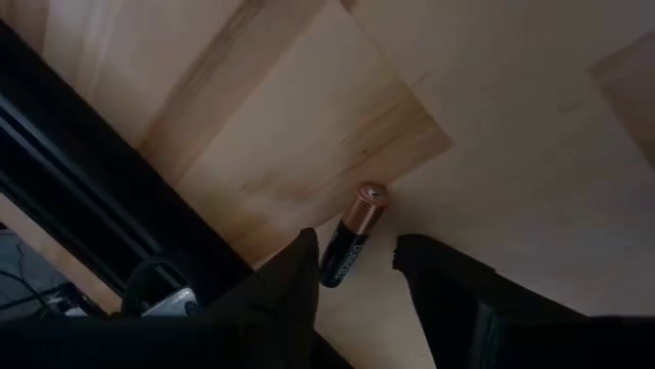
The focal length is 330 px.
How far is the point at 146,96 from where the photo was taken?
106 millimetres

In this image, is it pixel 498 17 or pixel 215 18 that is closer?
pixel 498 17

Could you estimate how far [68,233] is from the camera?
135mm

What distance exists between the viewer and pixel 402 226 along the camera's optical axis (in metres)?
0.095

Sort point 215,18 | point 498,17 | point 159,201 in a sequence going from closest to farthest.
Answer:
point 498,17 < point 215,18 < point 159,201

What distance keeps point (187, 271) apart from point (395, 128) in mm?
89

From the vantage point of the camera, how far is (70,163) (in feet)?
0.377

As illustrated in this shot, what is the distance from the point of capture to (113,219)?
4.78 inches

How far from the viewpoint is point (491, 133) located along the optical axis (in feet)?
0.240

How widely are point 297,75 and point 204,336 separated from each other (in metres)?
0.066

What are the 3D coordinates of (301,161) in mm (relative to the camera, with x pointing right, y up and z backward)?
(-8, 8, -97)

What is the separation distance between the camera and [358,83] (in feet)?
0.259

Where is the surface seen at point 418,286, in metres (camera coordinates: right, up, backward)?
(0.025, -0.028, -0.094)

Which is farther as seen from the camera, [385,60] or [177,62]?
[177,62]

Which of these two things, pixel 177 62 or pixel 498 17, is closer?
pixel 498 17

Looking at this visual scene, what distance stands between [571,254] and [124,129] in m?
0.142

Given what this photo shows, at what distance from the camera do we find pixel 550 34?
6.0 cm

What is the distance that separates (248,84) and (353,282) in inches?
2.77

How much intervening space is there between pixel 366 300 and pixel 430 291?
0.033 meters

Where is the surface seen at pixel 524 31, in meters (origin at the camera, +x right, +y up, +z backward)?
(0.037, 0.029, -0.062)

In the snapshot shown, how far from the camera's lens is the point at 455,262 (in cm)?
7.8

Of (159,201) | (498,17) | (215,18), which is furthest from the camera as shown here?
(159,201)
